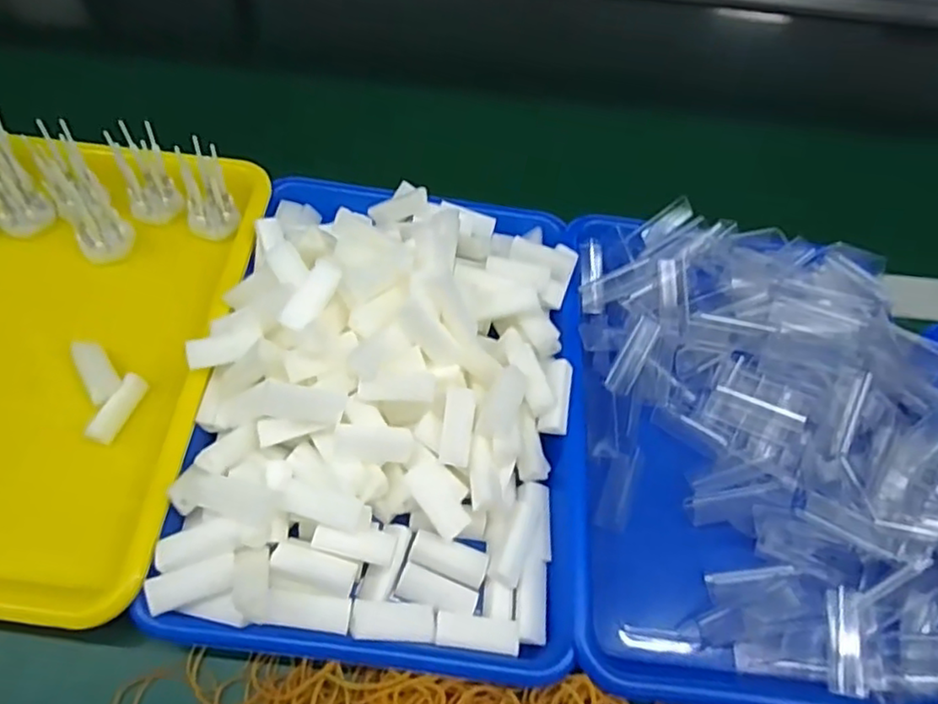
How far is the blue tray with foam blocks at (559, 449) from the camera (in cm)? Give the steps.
Edge pixels: (360, 185), (360, 665)
Actual size ≈ 29.7 cm
Size in the image = 665 − 185 = 480 px
Focal length ≈ 650 px
Distance = focal length × actual size / size in the image = 650 × 29.7 / 480 = 40.2 cm
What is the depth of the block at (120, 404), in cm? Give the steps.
Edge pixels: (140, 377), (93, 441)
Actual size ≈ 5.0 cm
Size in the image = √((140 − 93)² + (441 − 377)²) = 79 px
Distance = focal length × actual size / size in the image = 650 × 5.0 / 79 = 41.1 cm
